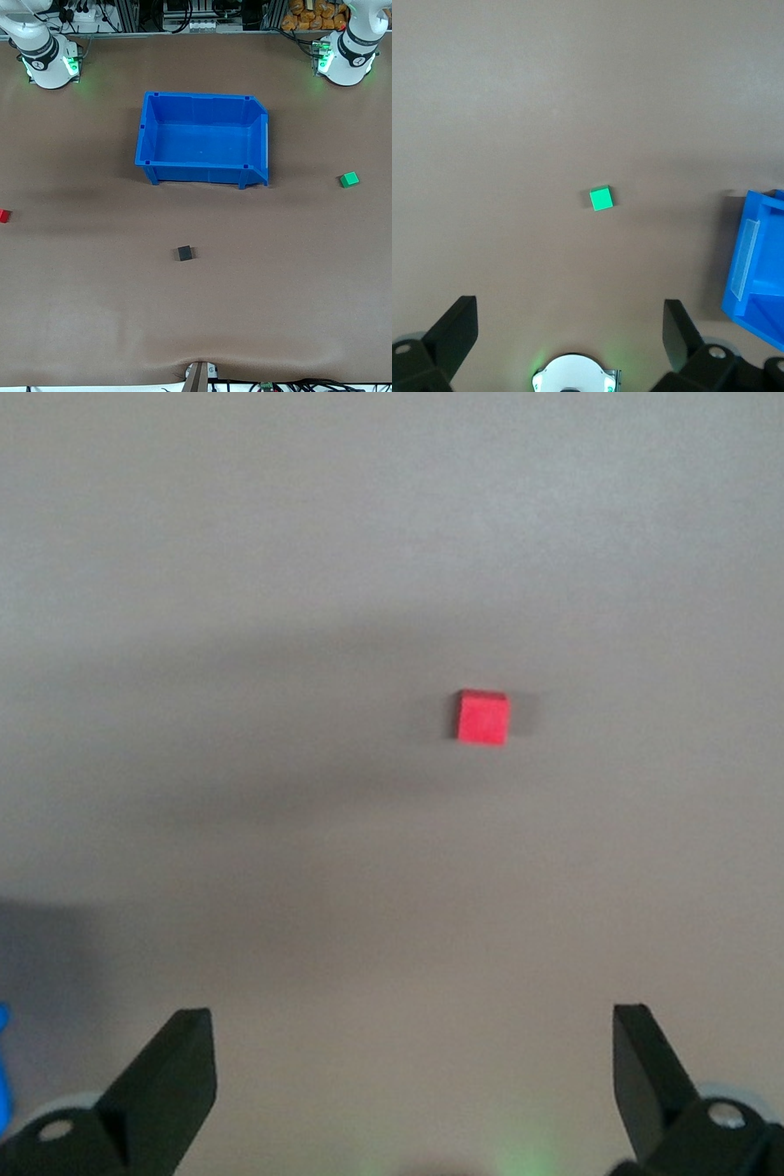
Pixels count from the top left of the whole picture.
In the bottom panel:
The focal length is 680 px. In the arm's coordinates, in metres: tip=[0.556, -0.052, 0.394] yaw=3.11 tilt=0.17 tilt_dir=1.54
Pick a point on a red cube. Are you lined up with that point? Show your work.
Red cube: at (481, 714)
Spot straight below the gripper: (440, 704)
Offset right in the picture: about 0.032 m
Offset up in the picture: about -0.004 m
Picture right, in the arm's axes = (cos(yaw), sin(yaw)) = (cos(3.11), sin(3.11)) = (-1.000, 0.032)
Picture up, in the arm's axes = (-sin(yaw), cos(yaw)) = (-0.032, -1.000)
Move = offset right * picture right + offset up * picture up = 0.032 * (-1.000, 0.032) + (-0.004) * (-0.032, -1.000) = (-0.032, 0.005) m
New position = tip + move = (0.556, -0.052) + (-0.032, 0.005) = (0.524, -0.047) m
Distance to move = sqrt((-0.032)^2 + 0.005^2) = 0.032 m
Lined up (within 0.02 m)? 0.032 >= 0.02, so no
